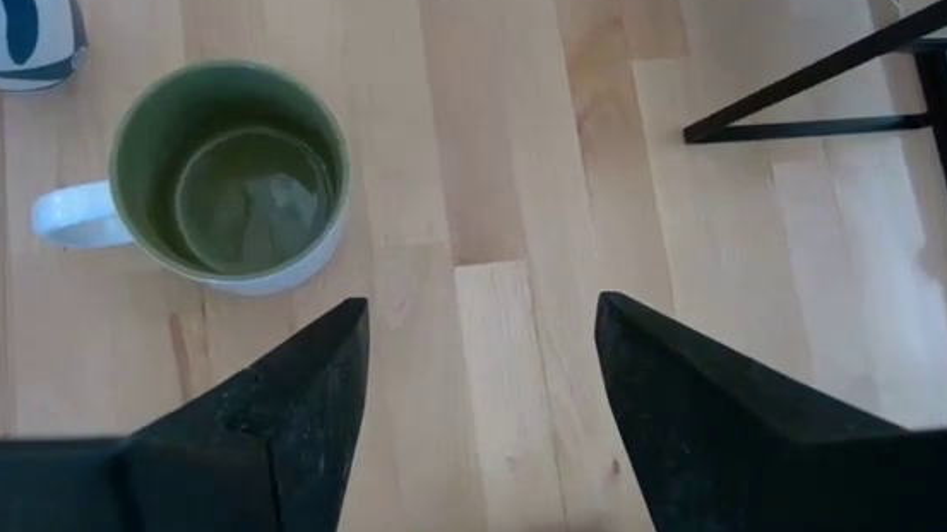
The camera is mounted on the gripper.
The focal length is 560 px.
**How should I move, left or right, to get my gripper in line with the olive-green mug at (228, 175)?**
Left, as far as I can tell.

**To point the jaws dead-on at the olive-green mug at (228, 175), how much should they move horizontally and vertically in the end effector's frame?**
You'd move 12.2 centimetres left and 2.5 centimetres down.

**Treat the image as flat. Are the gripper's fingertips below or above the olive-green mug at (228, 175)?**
In the image, the gripper's fingertips are below the olive-green mug at (228, 175).

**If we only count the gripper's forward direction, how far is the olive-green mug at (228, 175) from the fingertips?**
Roughly 20.3 centimetres ahead of the tips.

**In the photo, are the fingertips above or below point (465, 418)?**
The fingertips appear above point (465, 418) in the photo.

